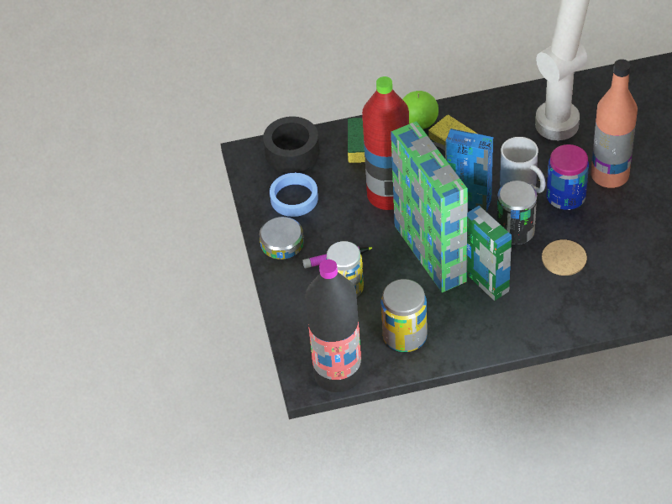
**Question:** Distance from camera: which is greater, the spot at pixel (x=105, y=329) or the jar located at (x=404, y=315)?
**Answer:** The spot at pixel (x=105, y=329).

**Question:** Give the depth of the spot at pixel (x=500, y=256) relative to the camera.
**Answer:** 302 centimetres.

**Question:** Given 140 centimetres, is the box located at (x=488, y=253) nearer the camera than that? (Y/N)
**Answer:** N.

**Question:** Checking: how far is the spot at pixel (x=49, y=251) from my camera right now?
**Answer:** 410 centimetres.

